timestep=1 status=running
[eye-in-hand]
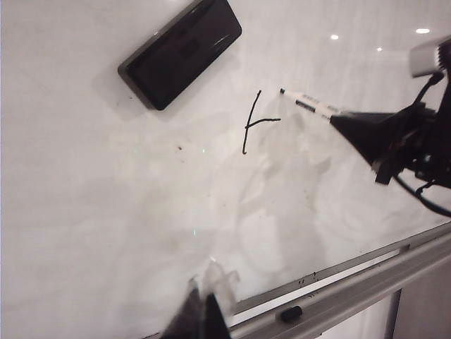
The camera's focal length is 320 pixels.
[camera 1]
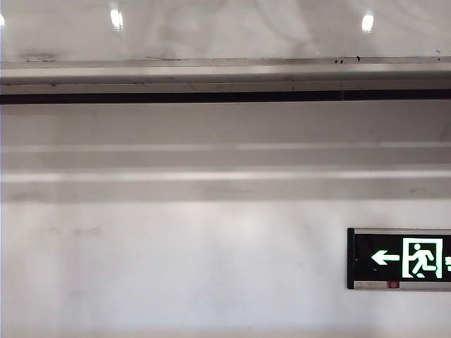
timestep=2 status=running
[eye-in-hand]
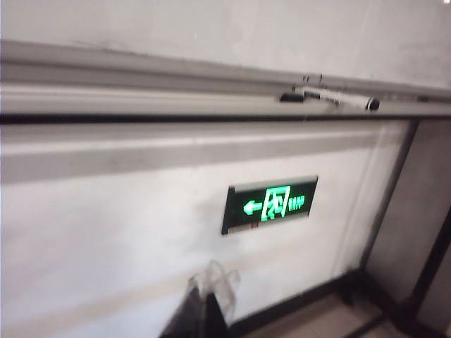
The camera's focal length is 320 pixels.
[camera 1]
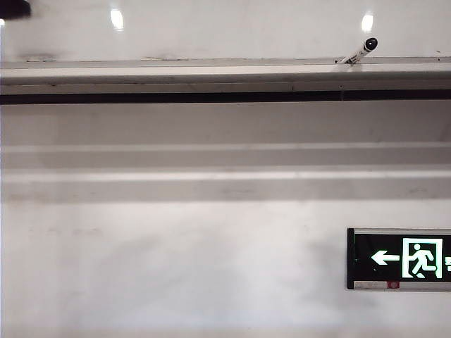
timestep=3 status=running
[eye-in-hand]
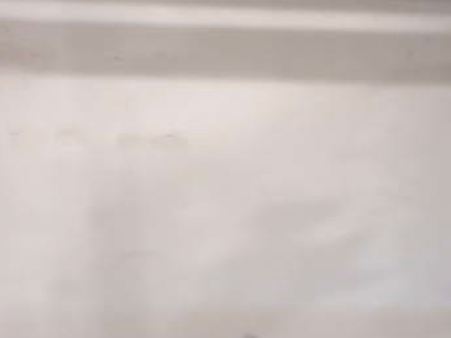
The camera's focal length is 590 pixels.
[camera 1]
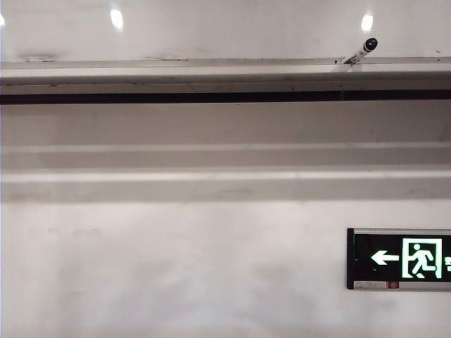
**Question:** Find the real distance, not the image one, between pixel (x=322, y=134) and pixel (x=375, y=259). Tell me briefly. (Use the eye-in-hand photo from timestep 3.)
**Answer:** Just about 131 mm.

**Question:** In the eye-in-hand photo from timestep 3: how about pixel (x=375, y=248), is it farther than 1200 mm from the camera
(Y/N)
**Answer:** N

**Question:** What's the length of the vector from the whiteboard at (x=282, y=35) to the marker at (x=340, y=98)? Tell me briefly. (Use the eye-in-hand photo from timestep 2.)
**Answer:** Best guess: 117 mm.

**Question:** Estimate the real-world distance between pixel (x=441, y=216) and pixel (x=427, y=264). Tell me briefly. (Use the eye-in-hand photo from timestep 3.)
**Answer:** Just about 50 mm.

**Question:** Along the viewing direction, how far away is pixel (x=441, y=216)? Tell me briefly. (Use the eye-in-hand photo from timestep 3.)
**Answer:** That's 501 mm.

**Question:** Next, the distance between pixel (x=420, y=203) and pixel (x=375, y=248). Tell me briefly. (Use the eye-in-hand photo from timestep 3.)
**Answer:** It comes to 56 mm.

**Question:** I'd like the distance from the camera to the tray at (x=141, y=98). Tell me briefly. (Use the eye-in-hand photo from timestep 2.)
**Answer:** Roughly 338 mm from the viewpoint.

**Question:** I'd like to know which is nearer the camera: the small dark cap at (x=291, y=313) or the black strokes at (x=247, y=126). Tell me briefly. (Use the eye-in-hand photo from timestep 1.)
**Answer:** That would be the black strokes.

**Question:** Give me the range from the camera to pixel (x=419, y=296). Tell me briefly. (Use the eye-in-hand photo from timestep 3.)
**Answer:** Pixel (x=419, y=296) sits about 537 mm away.

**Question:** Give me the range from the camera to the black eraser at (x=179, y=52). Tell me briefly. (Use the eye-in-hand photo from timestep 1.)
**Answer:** It's about 294 mm away.

